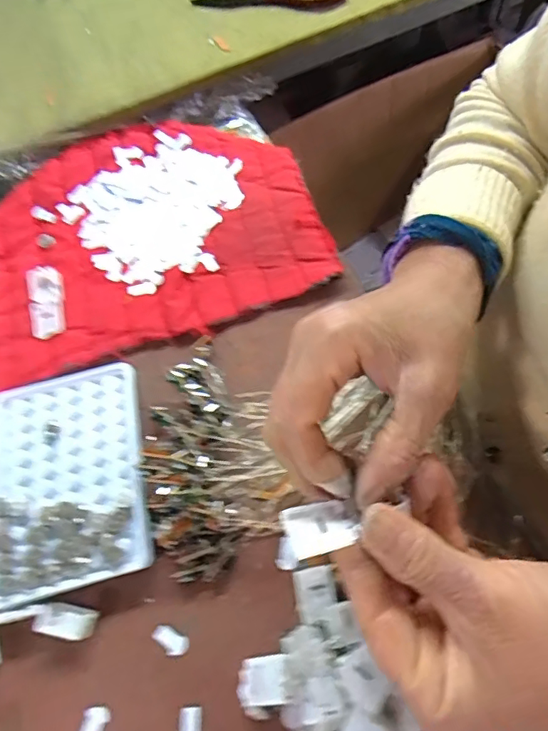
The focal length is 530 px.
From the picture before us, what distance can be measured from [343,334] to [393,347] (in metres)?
0.024

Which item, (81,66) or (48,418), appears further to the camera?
(81,66)

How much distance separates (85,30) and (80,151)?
0.143 metres

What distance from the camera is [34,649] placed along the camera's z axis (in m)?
0.347

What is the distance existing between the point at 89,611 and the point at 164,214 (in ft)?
0.922

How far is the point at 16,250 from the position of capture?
0.446 m

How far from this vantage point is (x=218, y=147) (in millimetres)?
457

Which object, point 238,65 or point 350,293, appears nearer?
point 350,293

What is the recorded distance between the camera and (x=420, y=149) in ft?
3.315

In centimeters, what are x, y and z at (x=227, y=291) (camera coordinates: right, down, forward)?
(-3.5, -6.0, 40.5)

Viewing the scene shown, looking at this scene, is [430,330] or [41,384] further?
[41,384]

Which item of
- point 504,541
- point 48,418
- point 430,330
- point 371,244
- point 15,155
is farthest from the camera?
point 371,244

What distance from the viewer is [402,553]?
0.217m

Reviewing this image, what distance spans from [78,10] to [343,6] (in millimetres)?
270

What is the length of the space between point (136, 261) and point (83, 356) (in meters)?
0.084

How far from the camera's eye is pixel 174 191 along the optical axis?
440 millimetres

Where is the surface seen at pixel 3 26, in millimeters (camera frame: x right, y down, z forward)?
(-272, -342, 502)

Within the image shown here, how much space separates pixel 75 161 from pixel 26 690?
1.240ft

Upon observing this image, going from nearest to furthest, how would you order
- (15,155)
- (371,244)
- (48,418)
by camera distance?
(48,418)
(15,155)
(371,244)

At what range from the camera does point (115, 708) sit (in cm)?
33.2

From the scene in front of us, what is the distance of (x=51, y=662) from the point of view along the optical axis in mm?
342

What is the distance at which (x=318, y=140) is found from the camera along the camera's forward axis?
766 millimetres

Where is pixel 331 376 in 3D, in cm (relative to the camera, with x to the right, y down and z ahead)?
(2.4, 0.3, 21.6)
